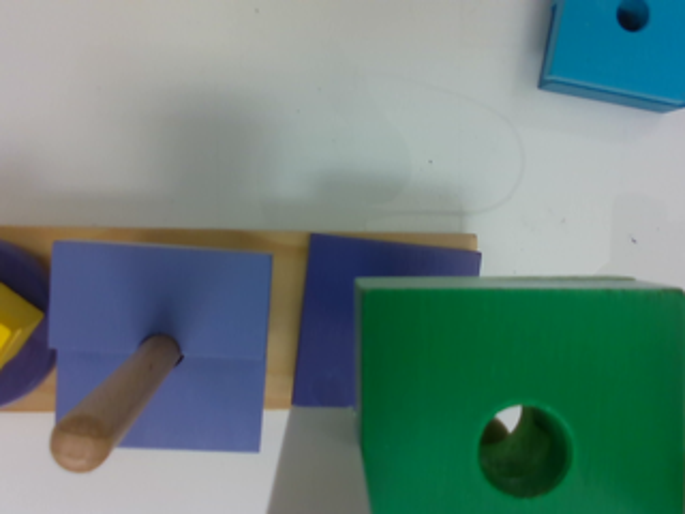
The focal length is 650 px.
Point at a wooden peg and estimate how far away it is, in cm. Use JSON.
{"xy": [93, 427], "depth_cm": 14.6}
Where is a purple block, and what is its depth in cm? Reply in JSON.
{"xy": [339, 260], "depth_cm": 29.7}
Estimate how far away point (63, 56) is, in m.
0.314
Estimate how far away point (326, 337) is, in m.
0.299
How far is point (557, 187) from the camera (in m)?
0.334
